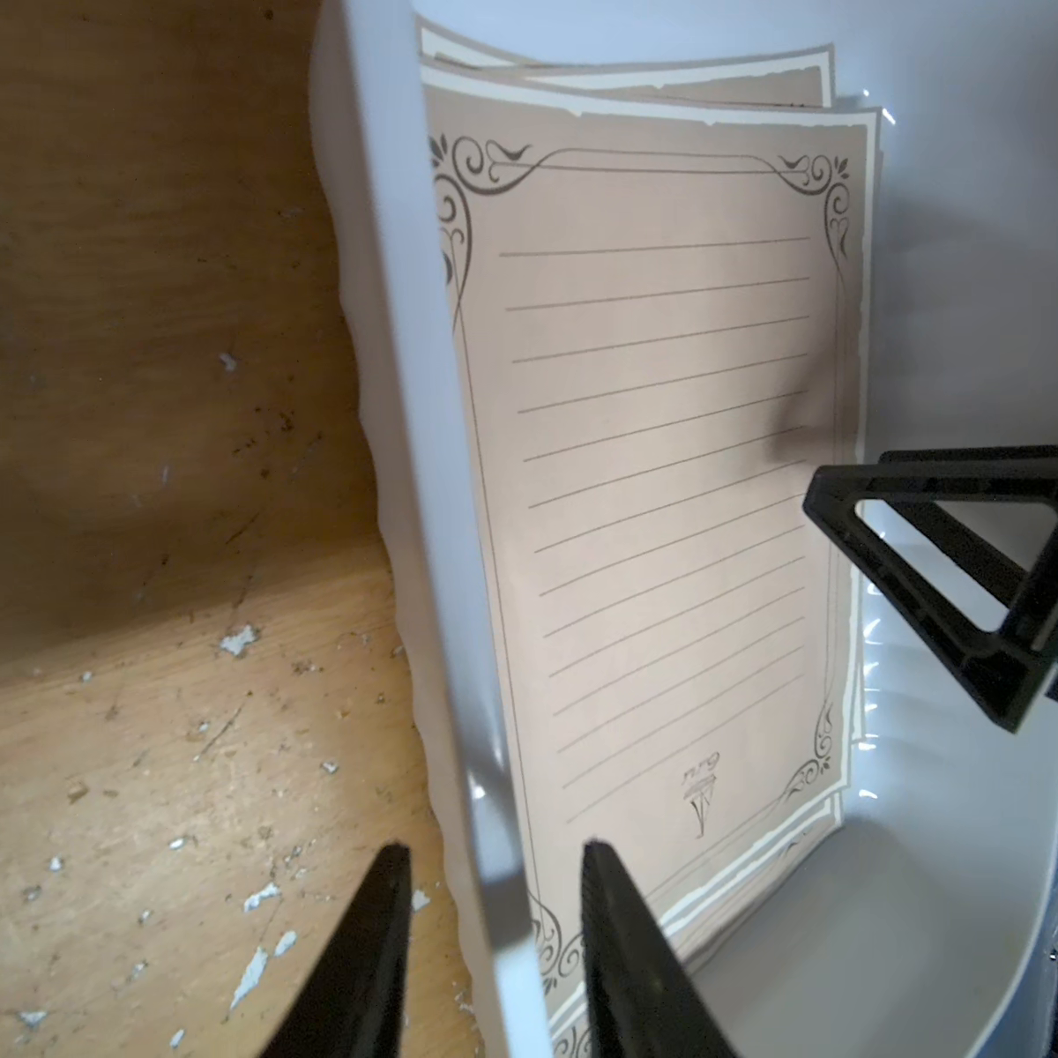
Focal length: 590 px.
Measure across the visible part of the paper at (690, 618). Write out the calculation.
True size ≈ 27.5 cm
Endpoints: (650, 102), (715, 936)
Size in the image = √((715 − 650)² + (936 − 102)²) = 837 px
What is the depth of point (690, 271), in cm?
17.4
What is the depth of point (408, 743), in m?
0.16
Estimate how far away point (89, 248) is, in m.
0.11
